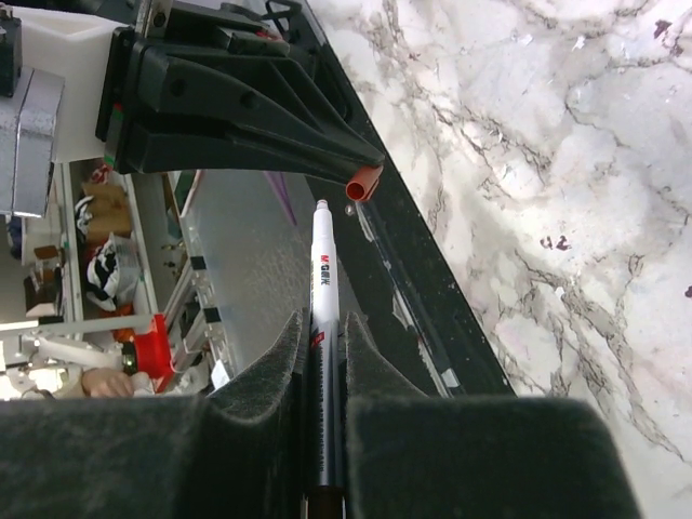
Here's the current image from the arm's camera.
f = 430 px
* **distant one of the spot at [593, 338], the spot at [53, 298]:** The spot at [53, 298].
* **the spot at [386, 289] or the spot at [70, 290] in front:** The spot at [386, 289].
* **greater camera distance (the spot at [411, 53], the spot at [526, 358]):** The spot at [411, 53].
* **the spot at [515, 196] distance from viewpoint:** 32 cm.
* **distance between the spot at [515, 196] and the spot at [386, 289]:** 16 cm.
